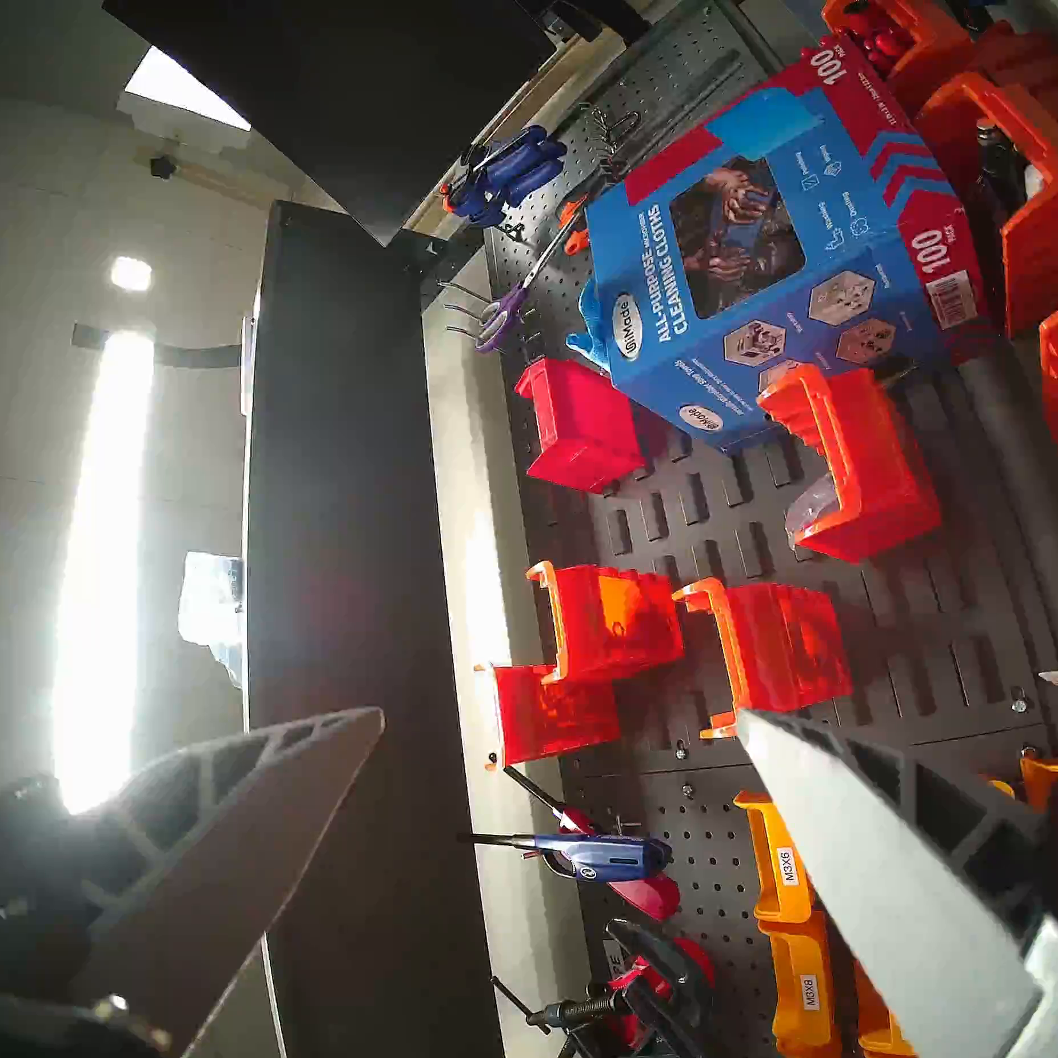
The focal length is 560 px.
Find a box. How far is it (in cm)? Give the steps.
Position in the image: (798, 230)
Edges: (612, 378), (939, 168)
Size in the image = √((939 − 612)² + (378 − 168)²) = 389 px
Physical size ≈ 23.4 cm
Depth = focal length × physical size / size in the image = 560 × 23.4 / 389 = 33.7 cm
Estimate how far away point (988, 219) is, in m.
0.295
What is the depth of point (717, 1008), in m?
0.494
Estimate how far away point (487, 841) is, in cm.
58.2
